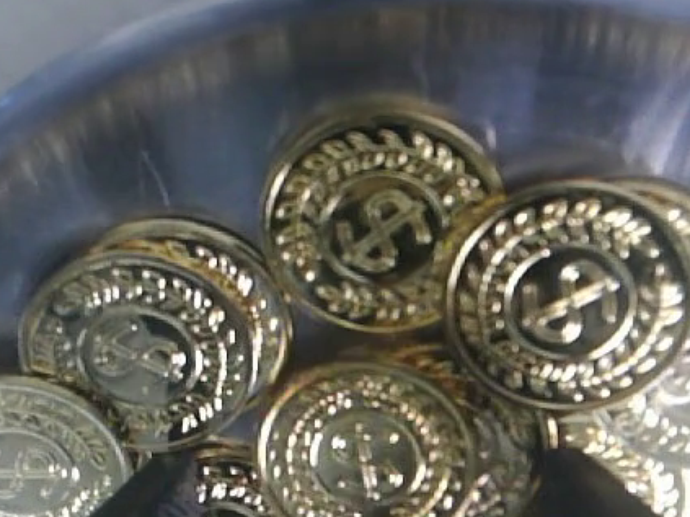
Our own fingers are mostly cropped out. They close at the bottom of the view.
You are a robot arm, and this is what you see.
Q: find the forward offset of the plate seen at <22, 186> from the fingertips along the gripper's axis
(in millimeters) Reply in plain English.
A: The forward distance from the fingertips along the approach axis to the plate seen at <22, 186> is 7 mm.
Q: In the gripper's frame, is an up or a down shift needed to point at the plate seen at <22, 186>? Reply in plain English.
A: In the tool frame, pointing straight at the plate seen at <22, 186> requires the gripper to move up.
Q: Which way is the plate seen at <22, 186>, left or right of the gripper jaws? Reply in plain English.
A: Measured against the claw, the plate seen at <22, 186> lies left.
